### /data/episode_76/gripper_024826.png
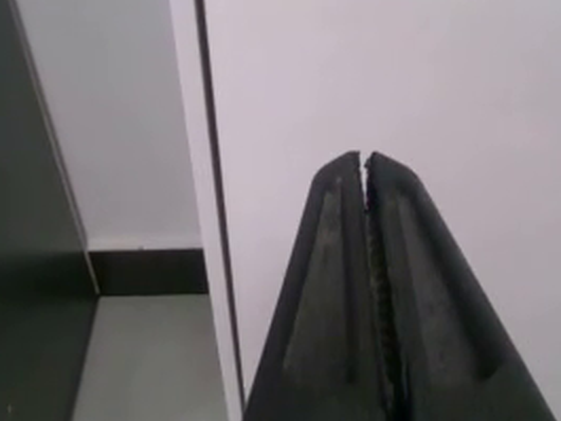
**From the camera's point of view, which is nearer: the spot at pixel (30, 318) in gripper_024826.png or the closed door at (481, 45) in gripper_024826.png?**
The closed door at (481, 45) in gripper_024826.png

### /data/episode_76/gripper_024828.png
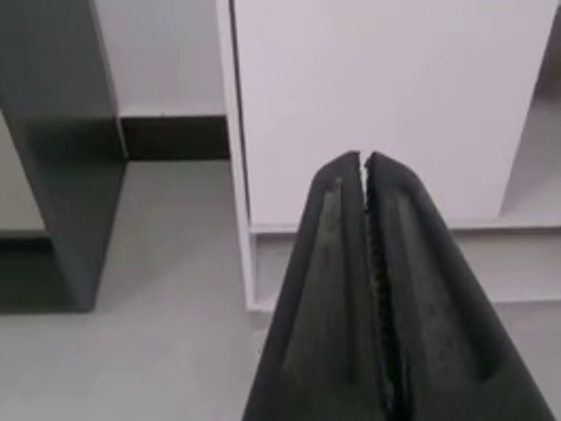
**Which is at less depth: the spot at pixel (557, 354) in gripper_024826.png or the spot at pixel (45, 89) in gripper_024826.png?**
The spot at pixel (557, 354) in gripper_024826.png

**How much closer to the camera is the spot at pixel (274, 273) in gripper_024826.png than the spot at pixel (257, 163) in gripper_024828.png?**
21.5cm

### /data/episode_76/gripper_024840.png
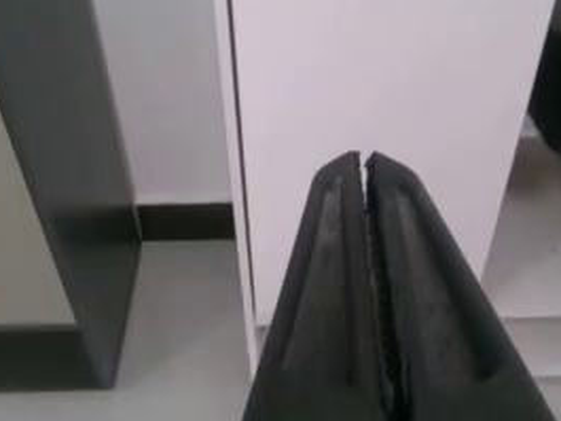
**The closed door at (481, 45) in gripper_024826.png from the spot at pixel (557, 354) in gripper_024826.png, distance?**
21.8cm

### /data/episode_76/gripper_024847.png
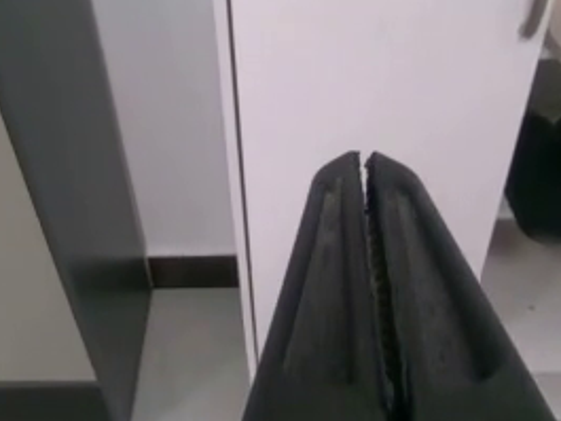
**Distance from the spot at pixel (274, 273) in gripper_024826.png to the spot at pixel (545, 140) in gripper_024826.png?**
13.7cm

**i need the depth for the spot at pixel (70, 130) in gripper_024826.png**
58.1cm

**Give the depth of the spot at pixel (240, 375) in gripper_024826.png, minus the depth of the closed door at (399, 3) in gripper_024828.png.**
-7.8cm

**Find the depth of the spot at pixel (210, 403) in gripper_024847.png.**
87.7cm

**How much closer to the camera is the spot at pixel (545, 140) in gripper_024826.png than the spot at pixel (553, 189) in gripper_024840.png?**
50.3cm

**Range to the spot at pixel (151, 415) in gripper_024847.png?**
86.4cm

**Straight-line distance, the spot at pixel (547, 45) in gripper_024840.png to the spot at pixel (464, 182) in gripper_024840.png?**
19.0cm

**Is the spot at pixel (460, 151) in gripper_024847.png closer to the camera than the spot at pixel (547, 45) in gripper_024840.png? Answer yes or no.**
Yes

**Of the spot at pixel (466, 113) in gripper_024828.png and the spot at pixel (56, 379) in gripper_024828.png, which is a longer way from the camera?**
The spot at pixel (56, 379) in gripper_024828.png

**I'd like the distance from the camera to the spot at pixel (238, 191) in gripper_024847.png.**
56.8cm

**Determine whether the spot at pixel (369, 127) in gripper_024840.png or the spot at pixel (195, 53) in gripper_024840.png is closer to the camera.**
The spot at pixel (369, 127) in gripper_024840.png

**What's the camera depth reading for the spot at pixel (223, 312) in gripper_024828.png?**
69.1cm

